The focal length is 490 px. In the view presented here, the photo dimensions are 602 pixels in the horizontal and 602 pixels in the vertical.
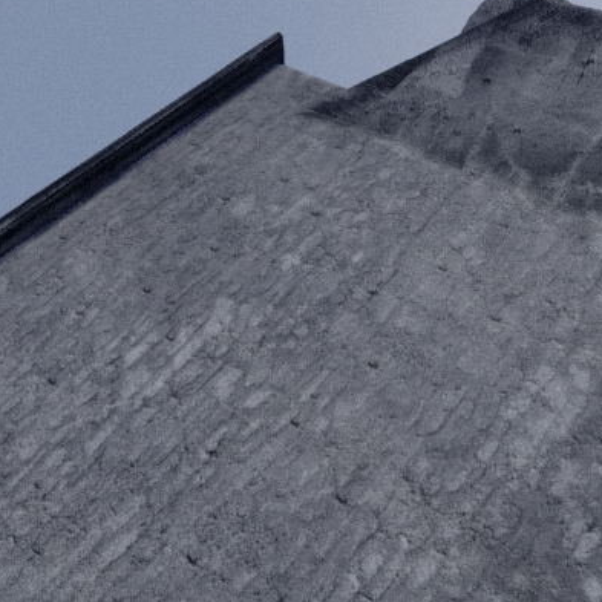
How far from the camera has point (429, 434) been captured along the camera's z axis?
123 inches

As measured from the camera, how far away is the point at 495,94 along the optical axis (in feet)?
14.0

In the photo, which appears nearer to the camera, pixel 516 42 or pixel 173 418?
pixel 173 418

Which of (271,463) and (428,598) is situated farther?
(271,463)

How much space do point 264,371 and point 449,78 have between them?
120 inches

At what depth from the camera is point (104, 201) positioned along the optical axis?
448 centimetres

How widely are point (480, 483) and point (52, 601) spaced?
8.15 feet

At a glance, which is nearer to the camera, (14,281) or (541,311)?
(541,311)

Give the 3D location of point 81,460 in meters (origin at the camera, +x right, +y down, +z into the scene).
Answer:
(-1.44, 1.04, 3.08)

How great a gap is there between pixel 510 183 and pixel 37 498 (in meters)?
4.25

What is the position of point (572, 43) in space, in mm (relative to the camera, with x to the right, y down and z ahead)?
(2055, -1992, 3999)

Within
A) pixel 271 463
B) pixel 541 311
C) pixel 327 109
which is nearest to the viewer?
pixel 271 463

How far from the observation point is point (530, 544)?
9.10ft

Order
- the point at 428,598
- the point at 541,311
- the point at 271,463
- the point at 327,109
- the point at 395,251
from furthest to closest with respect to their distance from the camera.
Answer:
1. the point at 327,109
2. the point at 395,251
3. the point at 541,311
4. the point at 271,463
5. the point at 428,598

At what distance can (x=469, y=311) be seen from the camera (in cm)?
359

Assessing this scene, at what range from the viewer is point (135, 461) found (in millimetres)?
3067

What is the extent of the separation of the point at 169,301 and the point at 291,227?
120 cm

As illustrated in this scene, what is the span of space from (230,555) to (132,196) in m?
3.21

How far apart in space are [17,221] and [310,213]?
104 inches

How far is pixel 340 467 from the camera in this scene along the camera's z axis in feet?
9.89

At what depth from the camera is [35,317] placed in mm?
3745

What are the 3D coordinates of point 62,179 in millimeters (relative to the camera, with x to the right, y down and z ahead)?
(-2280, -1154, 4372)

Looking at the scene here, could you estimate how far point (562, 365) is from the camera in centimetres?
334
